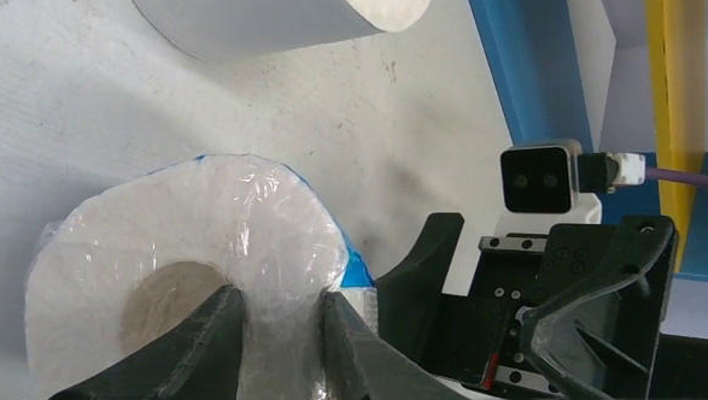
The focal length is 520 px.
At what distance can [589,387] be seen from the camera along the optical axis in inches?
8.49

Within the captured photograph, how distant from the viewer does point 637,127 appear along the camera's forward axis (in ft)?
2.908

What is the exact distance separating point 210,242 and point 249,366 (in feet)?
0.117

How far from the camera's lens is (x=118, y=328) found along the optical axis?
0.460 ft

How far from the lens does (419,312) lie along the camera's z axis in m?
0.292

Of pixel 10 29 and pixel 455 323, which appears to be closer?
pixel 10 29

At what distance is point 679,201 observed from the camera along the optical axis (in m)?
0.587

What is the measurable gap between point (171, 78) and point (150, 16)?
0.095ft

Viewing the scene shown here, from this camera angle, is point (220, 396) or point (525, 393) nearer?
point (220, 396)

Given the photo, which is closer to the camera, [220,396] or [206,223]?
[220,396]

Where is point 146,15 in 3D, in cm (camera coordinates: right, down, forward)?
(-9.4, -8.3, 23.2)

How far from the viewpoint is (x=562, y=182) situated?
0.321 meters

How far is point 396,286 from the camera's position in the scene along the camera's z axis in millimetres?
275

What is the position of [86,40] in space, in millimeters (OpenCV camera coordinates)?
(-112, -67, 213)

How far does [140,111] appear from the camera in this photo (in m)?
0.234

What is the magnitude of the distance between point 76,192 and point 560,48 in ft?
1.974

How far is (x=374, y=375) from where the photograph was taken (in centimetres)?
8.4

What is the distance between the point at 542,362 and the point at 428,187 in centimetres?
26.4

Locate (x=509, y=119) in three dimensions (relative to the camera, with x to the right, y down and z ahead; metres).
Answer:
(0.160, -0.082, 0.573)

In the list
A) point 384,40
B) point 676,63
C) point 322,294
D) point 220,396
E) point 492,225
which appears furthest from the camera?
point 492,225

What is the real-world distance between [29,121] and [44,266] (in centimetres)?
8.5

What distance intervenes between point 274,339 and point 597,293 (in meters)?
0.150

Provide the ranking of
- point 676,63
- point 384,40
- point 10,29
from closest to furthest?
point 10,29
point 384,40
point 676,63
